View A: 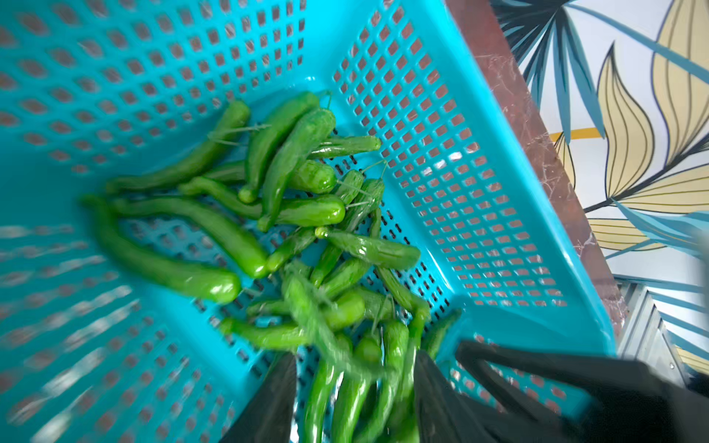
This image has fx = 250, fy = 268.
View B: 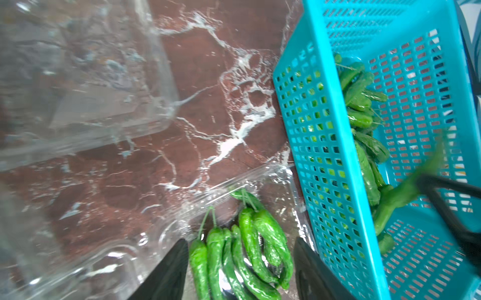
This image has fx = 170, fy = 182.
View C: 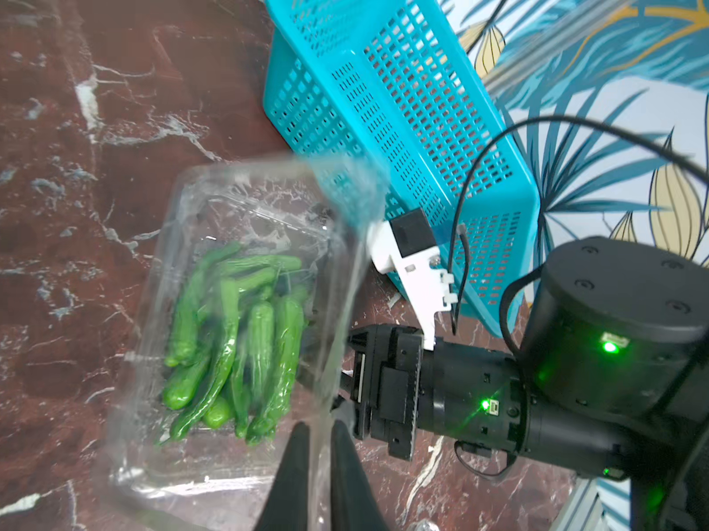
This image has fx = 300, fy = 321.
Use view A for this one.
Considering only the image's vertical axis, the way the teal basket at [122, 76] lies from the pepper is up.
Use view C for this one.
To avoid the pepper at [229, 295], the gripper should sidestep right.
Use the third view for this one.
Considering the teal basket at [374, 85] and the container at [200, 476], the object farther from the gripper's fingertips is the teal basket.
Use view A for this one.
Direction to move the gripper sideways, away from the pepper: right.
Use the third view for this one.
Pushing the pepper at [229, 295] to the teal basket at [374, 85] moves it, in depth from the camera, farther
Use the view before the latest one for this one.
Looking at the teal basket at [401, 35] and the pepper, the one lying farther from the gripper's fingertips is the teal basket.
